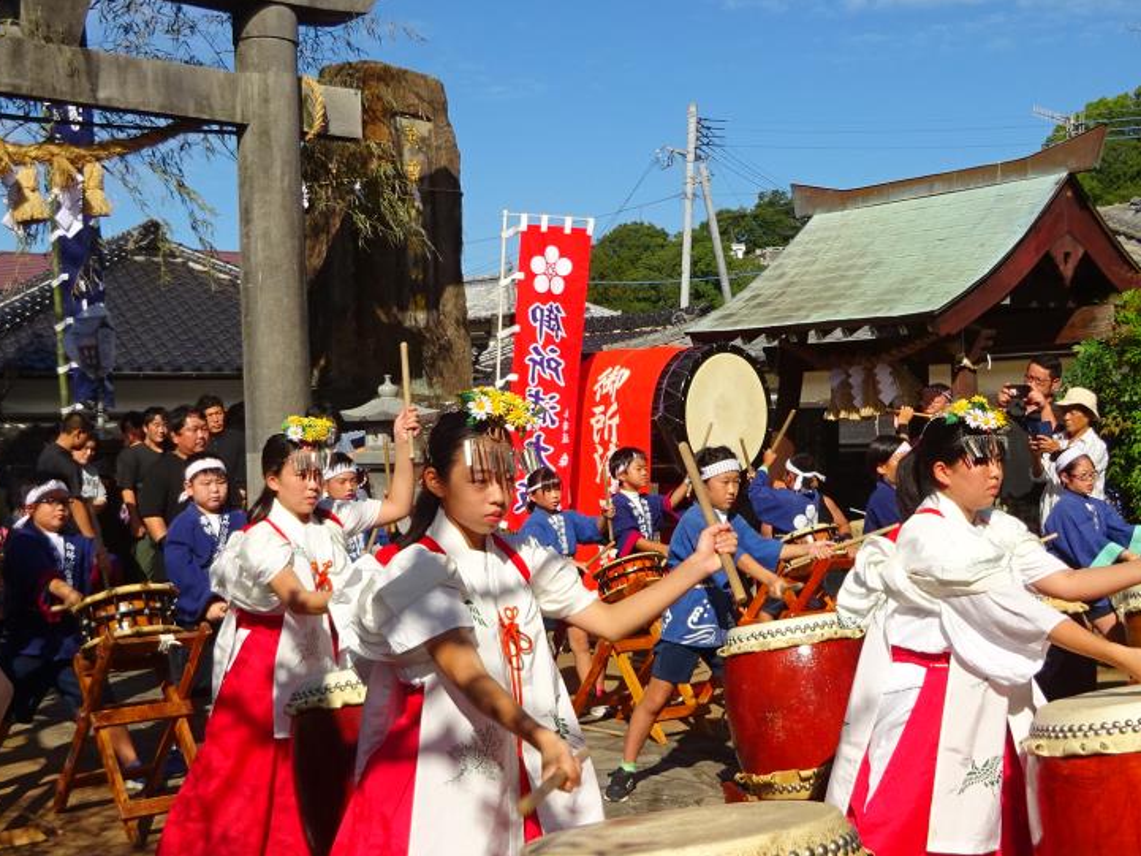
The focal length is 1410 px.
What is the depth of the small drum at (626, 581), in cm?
763.7
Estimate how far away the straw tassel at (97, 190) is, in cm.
926.6
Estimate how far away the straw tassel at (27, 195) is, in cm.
903.9
